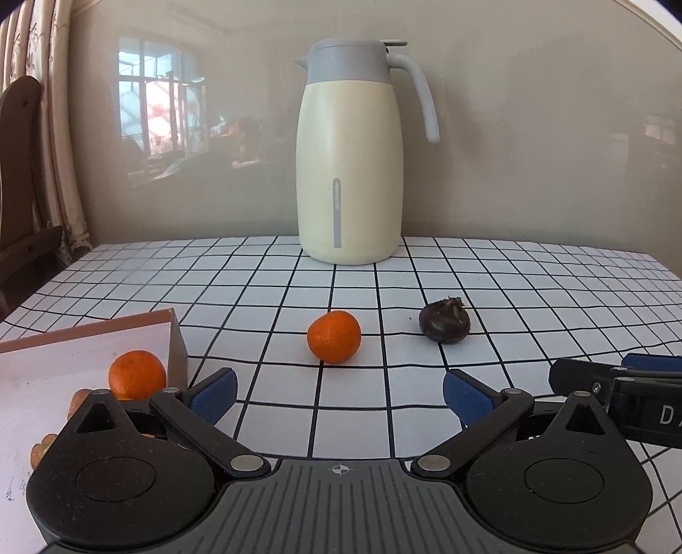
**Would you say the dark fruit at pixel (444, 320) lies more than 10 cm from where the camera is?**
yes

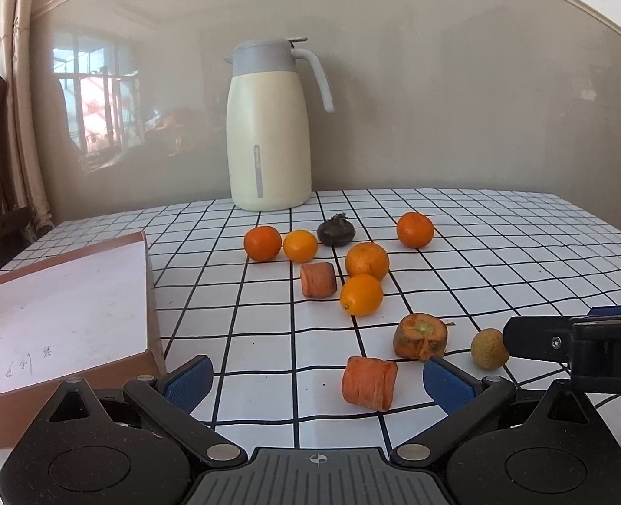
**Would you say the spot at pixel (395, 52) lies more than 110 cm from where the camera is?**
no

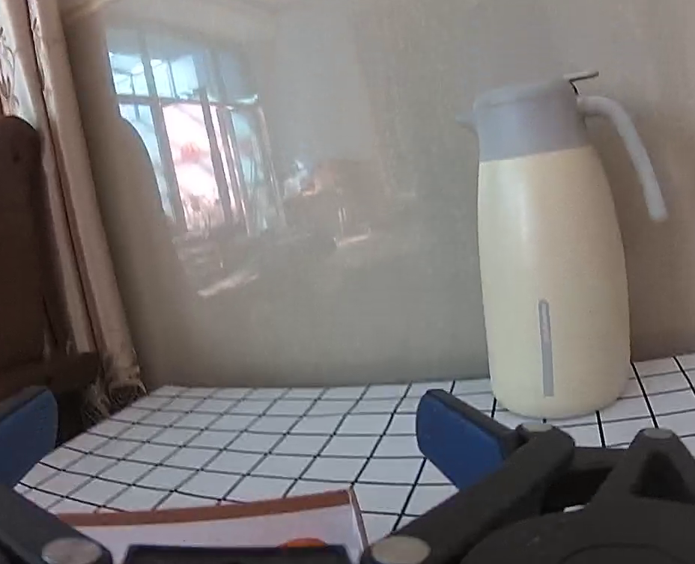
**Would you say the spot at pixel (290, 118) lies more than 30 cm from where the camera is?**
yes

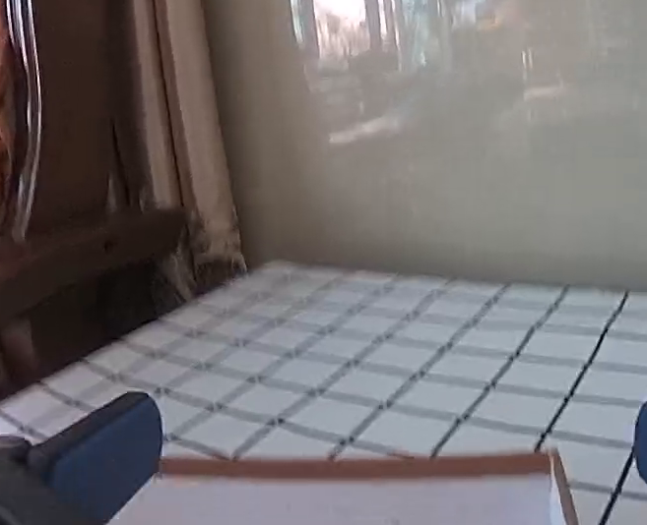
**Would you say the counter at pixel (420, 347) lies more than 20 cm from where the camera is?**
yes

